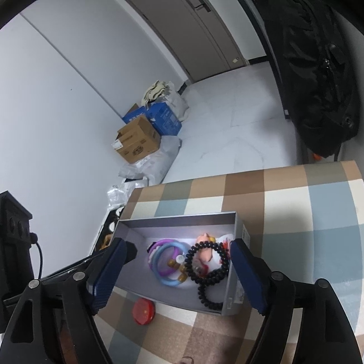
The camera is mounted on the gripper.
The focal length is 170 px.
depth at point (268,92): 45.3 inches.
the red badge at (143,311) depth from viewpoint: 7.4 inches.
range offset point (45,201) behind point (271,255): 23.3 inches.
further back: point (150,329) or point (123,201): Point (123,201).
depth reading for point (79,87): 37.7 inches.
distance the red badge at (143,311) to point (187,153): 41.4 inches.
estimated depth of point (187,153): 45.9 inches.
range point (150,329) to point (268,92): 61.3 inches.
